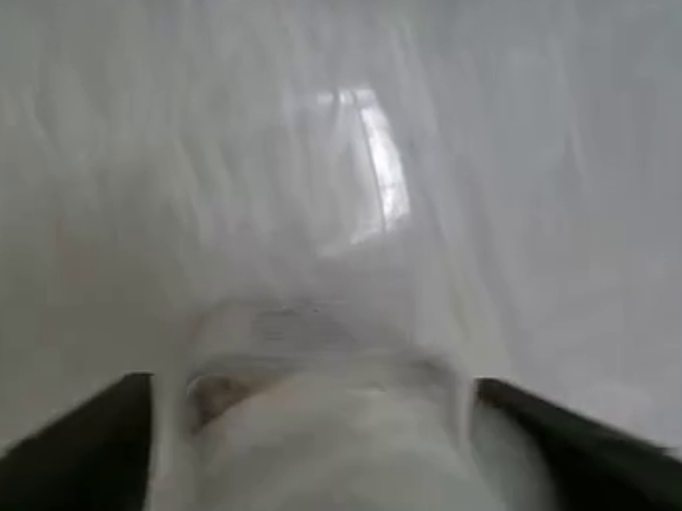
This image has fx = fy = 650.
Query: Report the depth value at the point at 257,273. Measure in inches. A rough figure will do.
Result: 7 inches from the camera.
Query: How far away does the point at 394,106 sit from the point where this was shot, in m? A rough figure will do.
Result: About 0.18 metres from the camera.
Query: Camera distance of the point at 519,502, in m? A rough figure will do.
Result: Maybe 0.09 metres.
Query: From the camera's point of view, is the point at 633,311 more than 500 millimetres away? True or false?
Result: False
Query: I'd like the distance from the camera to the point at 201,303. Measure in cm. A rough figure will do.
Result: I'd say 17 centimetres.
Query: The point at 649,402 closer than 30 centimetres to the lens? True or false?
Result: True
